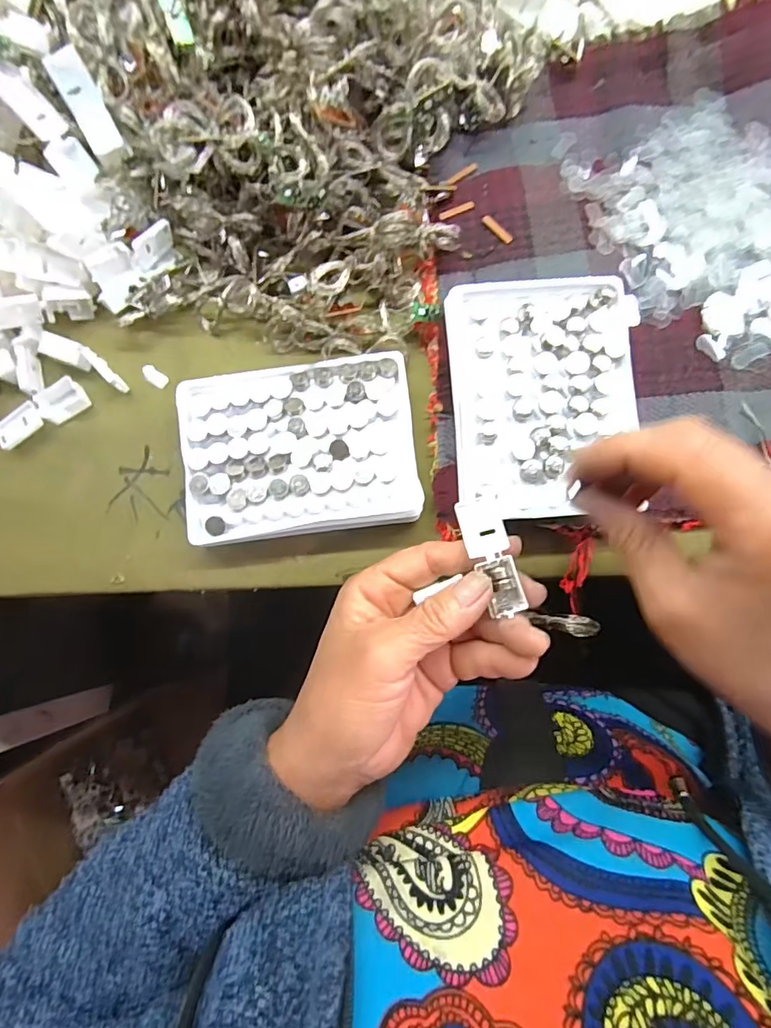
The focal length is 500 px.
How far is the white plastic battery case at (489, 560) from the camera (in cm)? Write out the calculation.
Edges: (474, 504), (512, 618)
Real size ≈ 5.6 cm
Size in the image = √((512 - 474)² + (618 - 504)²) = 120 px
Distance = focal length × real size / size in the image = 500 × 5.6 / 120 = 23.3 cm
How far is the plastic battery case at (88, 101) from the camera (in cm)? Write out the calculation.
Edges: (55, 51), (113, 153)
Real size ≈ 6.6 cm
Size in the image = √((113 - 55)² + (153 - 51)²) = 117 px
Distance = focal length × real size / size in the image = 500 × 6.6 / 117 = 28.2 cm
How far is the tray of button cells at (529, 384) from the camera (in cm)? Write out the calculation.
Edges: (540, 279), (540, 520)
Real size ≈ 13.1 cm
Size in the image = 520 - 279 = 241 px
Distance = focal length × real size / size in the image = 500 × 13.1 / 241 = 27.2 cm
